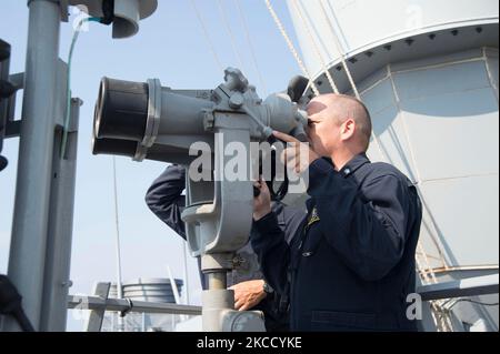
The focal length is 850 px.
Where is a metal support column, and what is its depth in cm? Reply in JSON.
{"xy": [60, 228], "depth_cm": 239.5}
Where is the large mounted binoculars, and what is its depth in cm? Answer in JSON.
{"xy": [203, 132], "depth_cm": 258.3}
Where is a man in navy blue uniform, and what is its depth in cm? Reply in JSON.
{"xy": [342, 230], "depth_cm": 266.5}
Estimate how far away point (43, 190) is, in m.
2.332
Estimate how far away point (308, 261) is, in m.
2.922
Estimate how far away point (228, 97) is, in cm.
258.4
